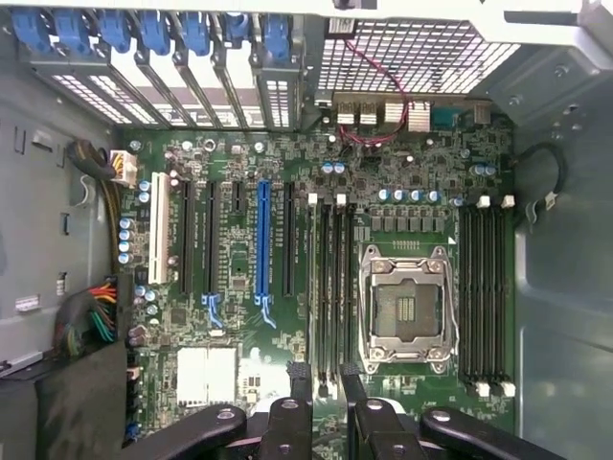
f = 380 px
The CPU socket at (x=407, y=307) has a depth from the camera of 30 cm.
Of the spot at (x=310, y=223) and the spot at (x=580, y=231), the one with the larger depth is the spot at (x=310, y=223).
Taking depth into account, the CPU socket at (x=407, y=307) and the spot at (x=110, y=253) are 24 cm apart.
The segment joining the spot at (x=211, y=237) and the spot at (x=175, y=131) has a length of 9 cm.
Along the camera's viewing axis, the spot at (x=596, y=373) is 23 cm out.
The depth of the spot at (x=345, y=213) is 30 cm.
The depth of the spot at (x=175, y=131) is 31 cm.
